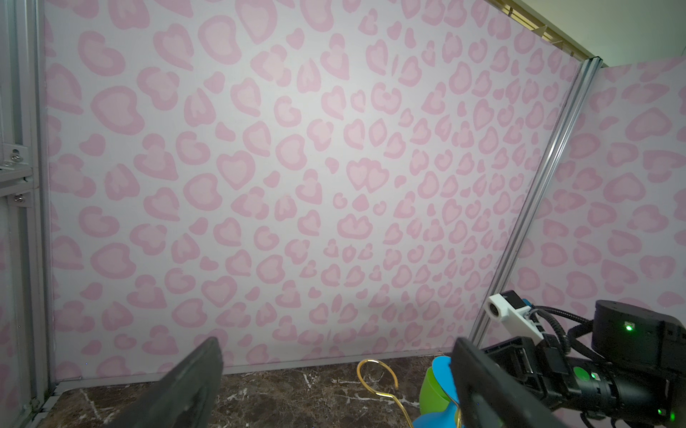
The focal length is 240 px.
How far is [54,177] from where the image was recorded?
0.402m

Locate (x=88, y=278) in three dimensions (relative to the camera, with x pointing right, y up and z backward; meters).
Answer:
(-0.469, -0.116, -0.458)

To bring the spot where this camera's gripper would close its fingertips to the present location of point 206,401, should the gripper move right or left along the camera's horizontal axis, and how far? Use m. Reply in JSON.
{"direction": "left", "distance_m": 0.044}

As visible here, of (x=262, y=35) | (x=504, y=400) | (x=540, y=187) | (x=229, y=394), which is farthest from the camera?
(x=540, y=187)

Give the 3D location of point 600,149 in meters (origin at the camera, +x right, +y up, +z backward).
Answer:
(0.753, 0.169, -0.674)

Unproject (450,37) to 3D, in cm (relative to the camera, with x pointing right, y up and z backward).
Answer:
(28.1, 39.7, -57.7)

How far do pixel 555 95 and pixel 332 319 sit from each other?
2.991ft

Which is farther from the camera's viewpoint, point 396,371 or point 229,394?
point 396,371

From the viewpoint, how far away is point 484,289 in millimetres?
868

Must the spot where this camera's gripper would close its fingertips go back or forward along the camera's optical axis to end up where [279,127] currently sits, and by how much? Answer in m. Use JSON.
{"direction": "forward", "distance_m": 0.411}

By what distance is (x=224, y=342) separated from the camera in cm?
58.6

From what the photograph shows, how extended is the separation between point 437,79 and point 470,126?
0.162 metres

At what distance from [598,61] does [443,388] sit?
957 mm

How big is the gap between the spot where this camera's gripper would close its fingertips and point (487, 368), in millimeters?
53

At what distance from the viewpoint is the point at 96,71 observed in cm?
38.4

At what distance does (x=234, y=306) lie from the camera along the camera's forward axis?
0.572 m

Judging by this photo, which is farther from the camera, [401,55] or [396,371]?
[396,371]

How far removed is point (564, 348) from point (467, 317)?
2.121ft

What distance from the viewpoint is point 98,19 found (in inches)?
14.54

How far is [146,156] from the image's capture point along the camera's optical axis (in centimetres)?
43.7

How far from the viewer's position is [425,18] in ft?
1.786

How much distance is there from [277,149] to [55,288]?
477mm

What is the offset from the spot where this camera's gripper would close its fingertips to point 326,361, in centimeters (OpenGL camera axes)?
(-2.0, -33.8, -58.2)

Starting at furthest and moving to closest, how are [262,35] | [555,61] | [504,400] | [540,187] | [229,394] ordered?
[540,187], [555,61], [229,394], [262,35], [504,400]

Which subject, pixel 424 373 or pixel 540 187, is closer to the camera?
pixel 424 373

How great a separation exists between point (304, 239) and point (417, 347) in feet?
1.892

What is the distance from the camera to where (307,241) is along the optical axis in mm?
593
